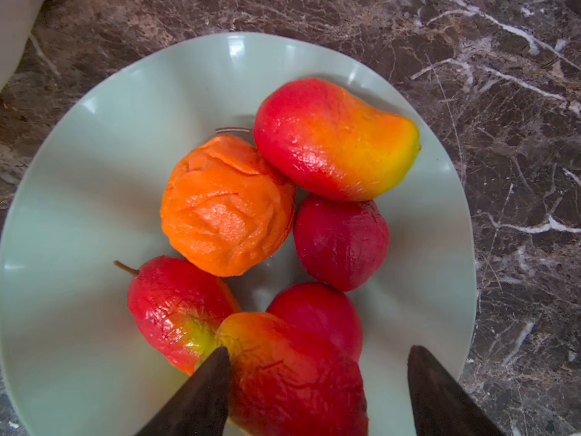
Q: Rotate the picture 90 degrees anticlockwise: which edge, bottom or top, is the pale green dish located at (70, 212) now closer to?
A: Bottom
Q: Suppose the image were accidentally flipped left-to-right. On which side of centre would the pale green dish located at (70, 212) then be, right or left?
A: Right
